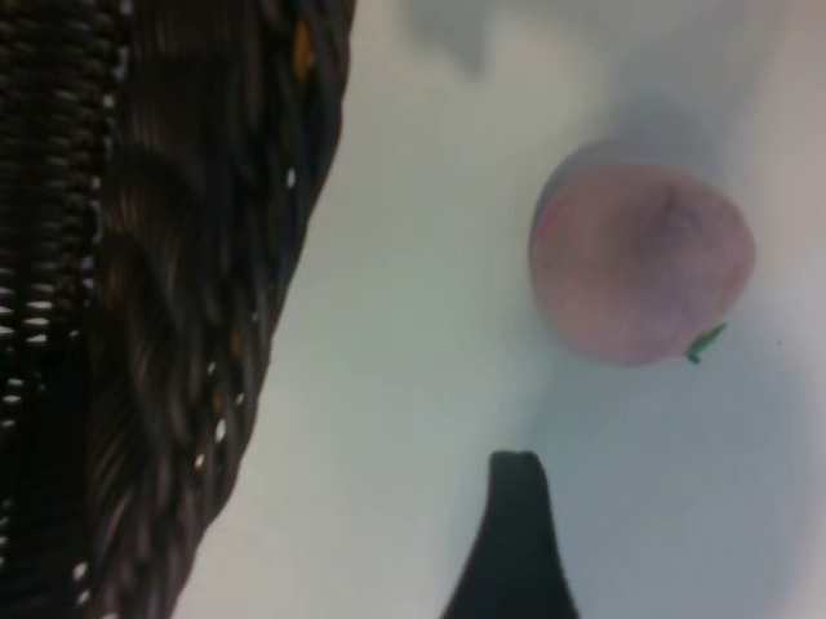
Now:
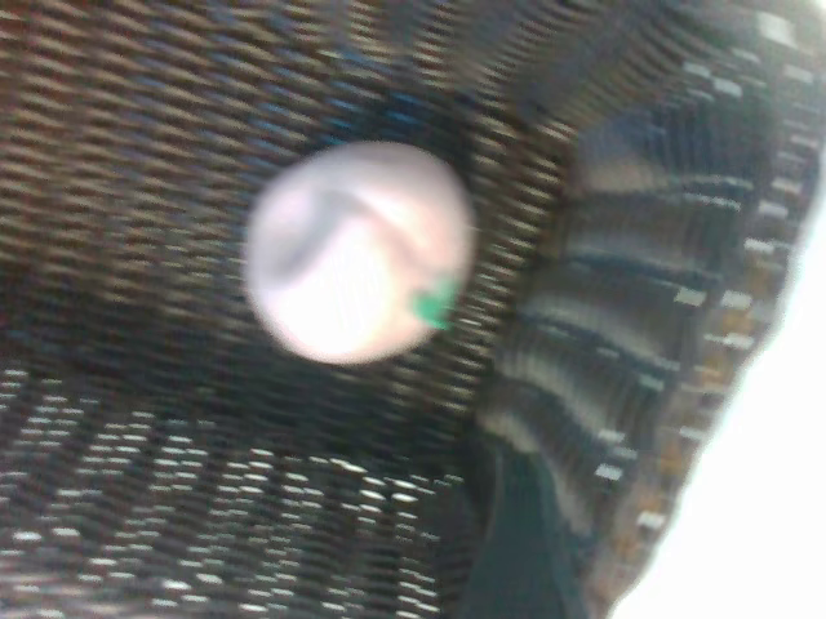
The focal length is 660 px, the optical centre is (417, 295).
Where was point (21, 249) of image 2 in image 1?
out of view
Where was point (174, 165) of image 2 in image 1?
out of view
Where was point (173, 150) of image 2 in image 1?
out of view
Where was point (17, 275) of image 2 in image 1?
out of view
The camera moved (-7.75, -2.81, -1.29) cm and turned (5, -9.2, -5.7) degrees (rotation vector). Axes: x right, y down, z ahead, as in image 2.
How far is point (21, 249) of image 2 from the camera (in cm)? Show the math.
Match in image 1: out of view, so can't triangulate
Estimated depth ≈ 26.4 cm
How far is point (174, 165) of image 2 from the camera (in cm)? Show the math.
Match in image 1: out of view, so can't triangulate
Estimated depth ≈ 26.0 cm
